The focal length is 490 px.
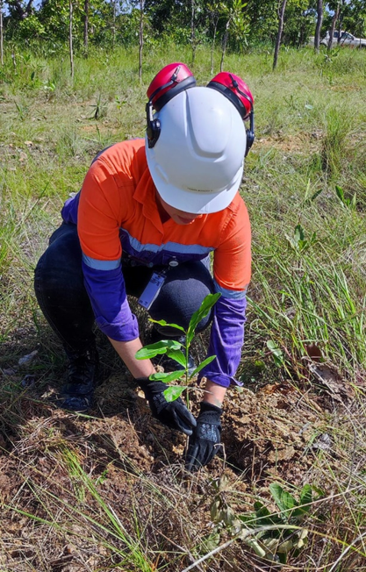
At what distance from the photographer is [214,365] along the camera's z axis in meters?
1.49

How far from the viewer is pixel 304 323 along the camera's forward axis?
1768 millimetres

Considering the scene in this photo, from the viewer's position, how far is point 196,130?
3.79 feet

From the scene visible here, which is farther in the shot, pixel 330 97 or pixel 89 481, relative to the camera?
pixel 330 97

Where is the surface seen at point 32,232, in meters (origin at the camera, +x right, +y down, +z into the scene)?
(-0.76, -0.27, 2.48)

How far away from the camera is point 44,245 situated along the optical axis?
235 centimetres

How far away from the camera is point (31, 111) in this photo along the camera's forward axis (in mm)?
4617

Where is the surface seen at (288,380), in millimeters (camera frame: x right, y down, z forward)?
(352, 316, 1640)

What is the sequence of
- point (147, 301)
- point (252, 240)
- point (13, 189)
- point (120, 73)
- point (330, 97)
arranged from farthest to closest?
point (120, 73) → point (330, 97) → point (13, 189) → point (252, 240) → point (147, 301)

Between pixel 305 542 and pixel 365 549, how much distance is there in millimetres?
132

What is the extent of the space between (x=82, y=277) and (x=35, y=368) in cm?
43

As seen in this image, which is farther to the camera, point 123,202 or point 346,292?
point 346,292

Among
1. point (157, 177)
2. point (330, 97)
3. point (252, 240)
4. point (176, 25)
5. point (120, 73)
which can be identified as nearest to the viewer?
point (157, 177)

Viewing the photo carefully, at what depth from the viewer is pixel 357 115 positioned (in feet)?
13.2

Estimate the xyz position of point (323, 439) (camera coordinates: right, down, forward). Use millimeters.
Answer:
(411, 451, 1436)

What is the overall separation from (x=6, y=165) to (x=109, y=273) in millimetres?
2076

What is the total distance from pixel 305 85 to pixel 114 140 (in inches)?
137

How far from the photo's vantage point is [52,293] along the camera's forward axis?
1637mm

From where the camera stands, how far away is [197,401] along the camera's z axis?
168 cm

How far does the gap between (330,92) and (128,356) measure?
5.16 m

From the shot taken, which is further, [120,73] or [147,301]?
[120,73]

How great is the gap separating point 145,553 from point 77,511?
20 cm

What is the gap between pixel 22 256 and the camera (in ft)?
7.35
